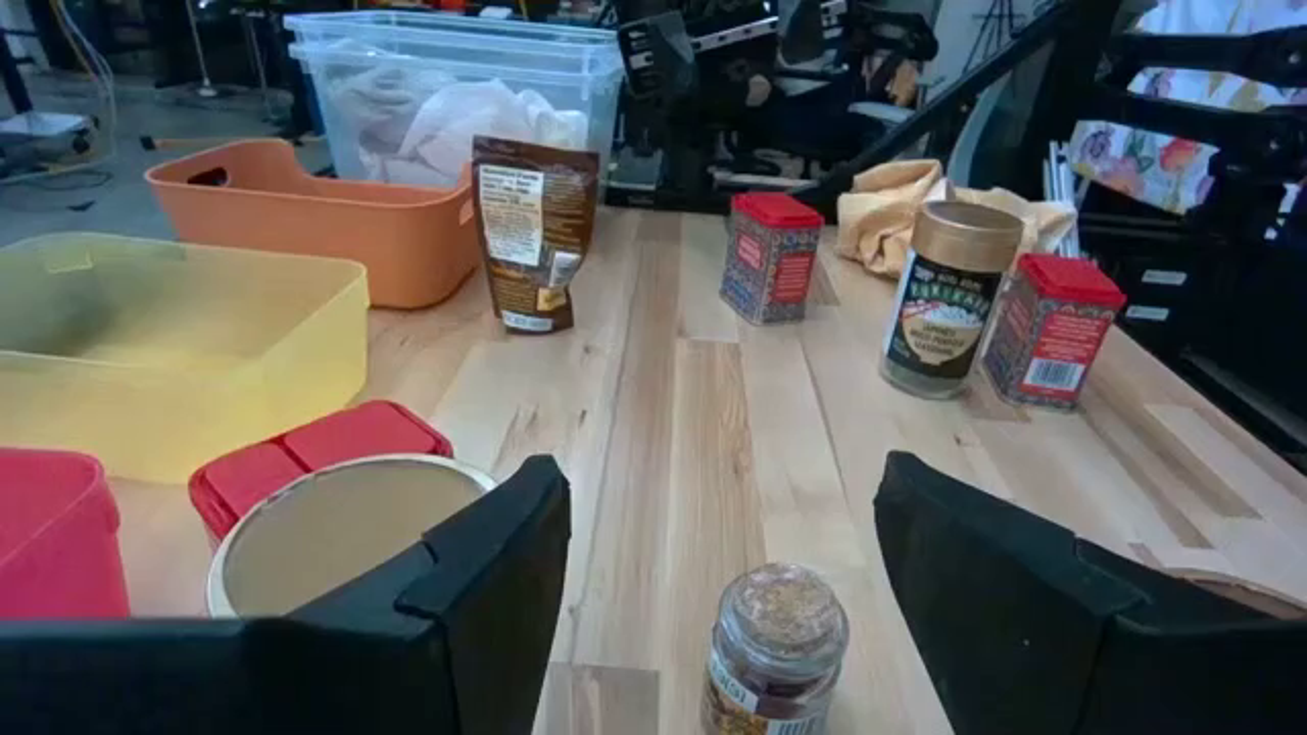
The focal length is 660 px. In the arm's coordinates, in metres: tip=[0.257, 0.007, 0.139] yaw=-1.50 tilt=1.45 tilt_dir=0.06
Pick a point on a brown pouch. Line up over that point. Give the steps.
Brown pouch: at (534, 180)
Spot straight below the gripper: below the image
Error right in the image: about -0.087 m
Error up in the image: about 0.337 m
Image right, in the arm's axes = (cos(yaw), sin(yaw)) = (cos(-1.50), sin(-1.50)) = (0.071, -0.997)
Image up, in the arm's axes = (-sin(yaw), cos(yaw)) = (0.997, 0.071)
Move = error right * image right + error up * image up = -0.087 * (0.071, -0.997) + 0.337 * (0.997, 0.071) = (0.330, 0.111) m
Target = tip + move = (0.257, 0.007) + (0.330, 0.111) = (0.587, 0.118) m
Length of the move = sqrt(0.330^2 + 0.111^2) = 0.348 m
Lined up before moving (within 0.02 m)? 0.348 >= 0.02, so no
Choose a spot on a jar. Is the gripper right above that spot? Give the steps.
Jar: at (783, 623)
Spot straight below the gripper: below the image
Error right in the image: about 0.033 m
Error up in the image: about 0.051 m
Image right, in the arm's axes = (cos(yaw), sin(yaw)) = (cos(-1.50), sin(-1.50)) = (0.071, -0.997)
Image up, in the arm's axes = (-sin(yaw), cos(yaw)) = (0.997, 0.071)
Move = error right * image right + error up * image up = 0.033 * (0.071, -0.997) + 0.051 * (0.997, 0.071) = (0.053, -0.029) m
Target = tip + move = (0.257, 0.007) + (0.053, -0.029) = (0.310, -0.022) m
Length of the move = sqrt(0.053^2 + (-0.029)^2) = 0.060 m
Lined up (within 0.02 m)? 0.060 >= 0.02, so no
